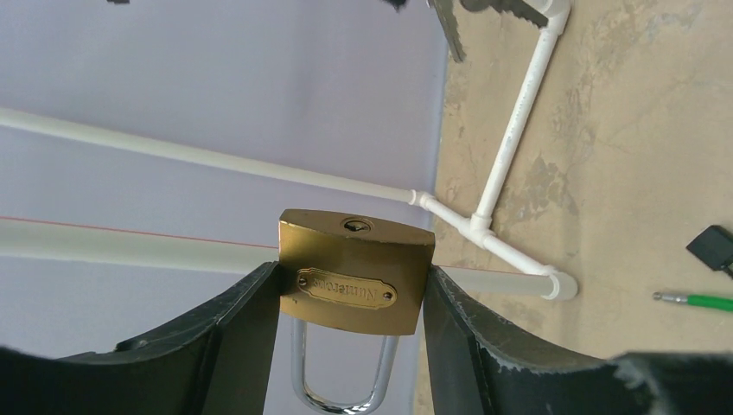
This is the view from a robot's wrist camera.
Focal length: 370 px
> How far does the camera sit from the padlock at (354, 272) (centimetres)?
13.1 centimetres
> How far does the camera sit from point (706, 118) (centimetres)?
38.2 centimetres
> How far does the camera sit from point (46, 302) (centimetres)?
55.1 centimetres
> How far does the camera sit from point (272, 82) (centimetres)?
68.2 centimetres
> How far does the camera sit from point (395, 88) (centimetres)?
79.8 centimetres
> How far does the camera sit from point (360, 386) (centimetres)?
76.3 centimetres
